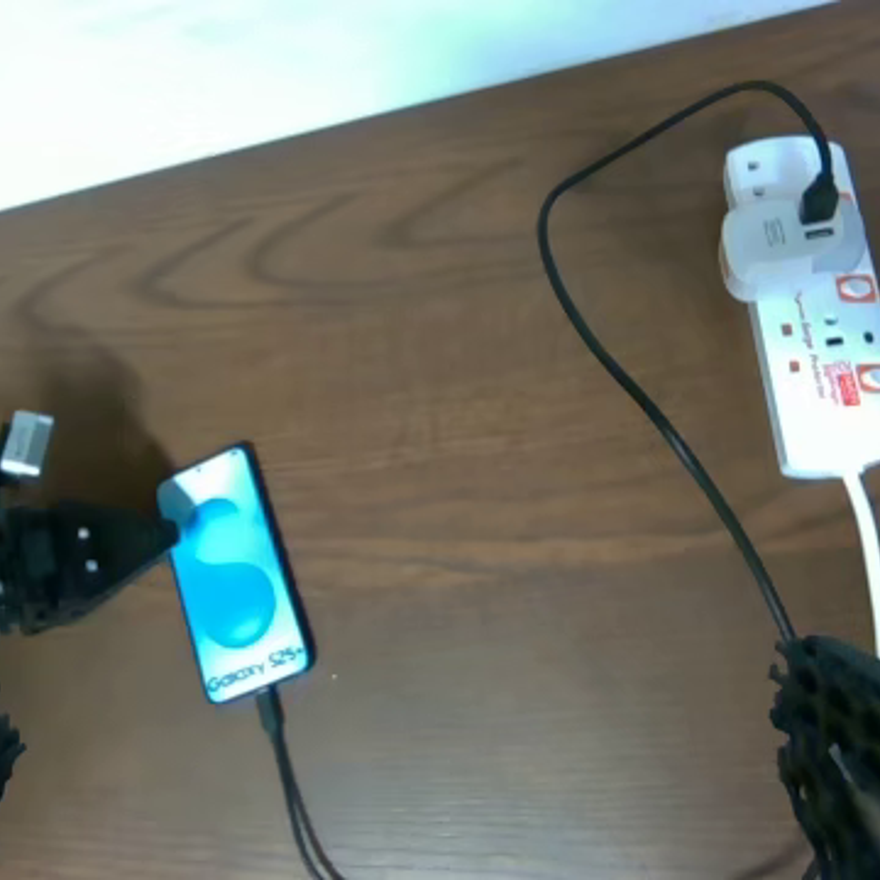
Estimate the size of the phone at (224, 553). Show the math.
True size ≈ 15.7 cm
Opposite edges: (198, 464), (264, 686)
Size in pixels = √((264 - 198)² + (686 - 464)²) = 232 px
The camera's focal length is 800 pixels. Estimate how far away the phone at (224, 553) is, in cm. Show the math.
Depth = focal length × true size / size in pixels = 800 × 15.7 / 232 = 54.1 cm
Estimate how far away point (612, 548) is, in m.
0.465
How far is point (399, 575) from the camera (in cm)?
49.7
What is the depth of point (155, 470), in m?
0.569
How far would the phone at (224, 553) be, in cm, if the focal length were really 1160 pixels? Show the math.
Depth = focal length × true size / size in pixels = 1160 × 15.7 / 232 = 78.5 cm
